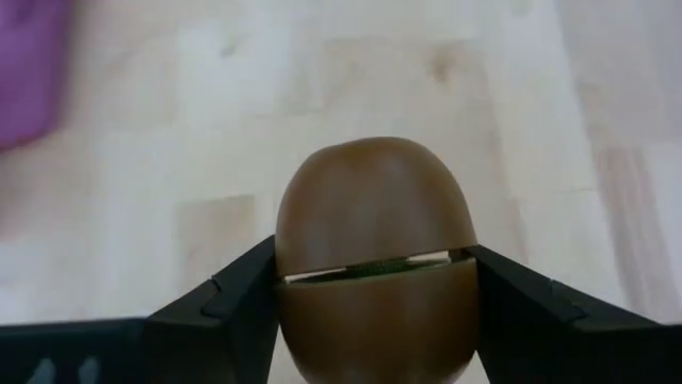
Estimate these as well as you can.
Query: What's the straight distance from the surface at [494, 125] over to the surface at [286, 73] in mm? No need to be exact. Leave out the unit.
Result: 122
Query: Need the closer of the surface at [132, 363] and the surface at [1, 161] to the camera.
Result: surface at [132, 363]
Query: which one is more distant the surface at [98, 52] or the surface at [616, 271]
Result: surface at [98, 52]
